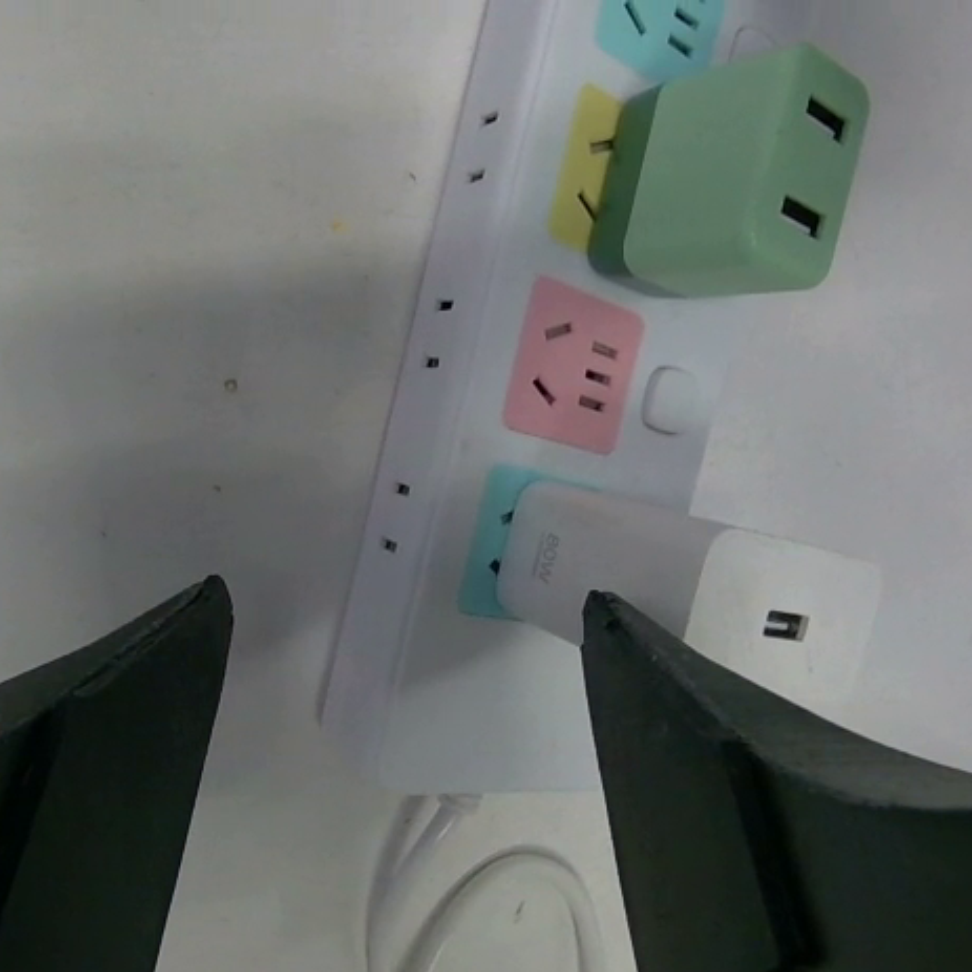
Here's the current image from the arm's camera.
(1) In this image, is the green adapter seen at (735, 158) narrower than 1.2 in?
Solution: No
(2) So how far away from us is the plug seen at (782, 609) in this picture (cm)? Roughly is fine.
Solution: It's about 15 cm away.
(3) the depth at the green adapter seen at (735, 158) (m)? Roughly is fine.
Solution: It's about 0.15 m away.
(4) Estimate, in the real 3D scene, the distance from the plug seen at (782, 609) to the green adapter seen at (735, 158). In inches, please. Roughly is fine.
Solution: It comes to 3 in.
